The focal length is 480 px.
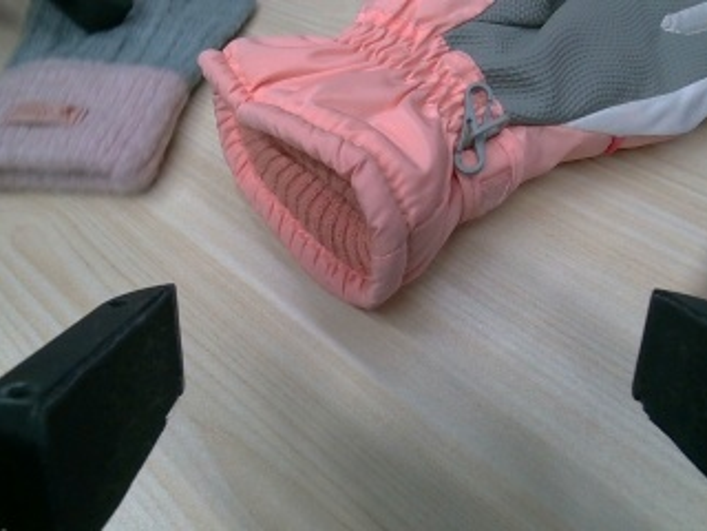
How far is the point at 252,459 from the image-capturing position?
0.425 ft

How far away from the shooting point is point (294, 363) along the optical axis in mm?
141

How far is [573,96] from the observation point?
13.9cm

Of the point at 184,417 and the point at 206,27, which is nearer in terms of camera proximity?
the point at 184,417

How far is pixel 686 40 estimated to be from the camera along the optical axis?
0.508 feet

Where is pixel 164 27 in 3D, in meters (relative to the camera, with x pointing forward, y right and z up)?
(0.209, -0.082, 0.104)

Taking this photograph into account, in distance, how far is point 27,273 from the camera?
16.5 centimetres

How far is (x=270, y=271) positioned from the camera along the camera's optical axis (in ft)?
0.515

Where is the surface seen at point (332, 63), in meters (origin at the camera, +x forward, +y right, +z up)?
(0.137, -0.006, 0.058)

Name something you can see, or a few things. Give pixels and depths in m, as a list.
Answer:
- coral-and-grey ski glove [467,122]: 0.131 m

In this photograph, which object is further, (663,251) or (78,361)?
(663,251)

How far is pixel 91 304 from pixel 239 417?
0.065m

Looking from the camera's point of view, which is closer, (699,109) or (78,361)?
(78,361)

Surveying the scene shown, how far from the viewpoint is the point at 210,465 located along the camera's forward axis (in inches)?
5.11

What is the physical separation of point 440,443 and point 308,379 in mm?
41

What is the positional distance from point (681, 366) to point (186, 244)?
5.63 inches

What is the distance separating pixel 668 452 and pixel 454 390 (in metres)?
0.056

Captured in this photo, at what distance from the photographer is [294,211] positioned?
0.149 meters
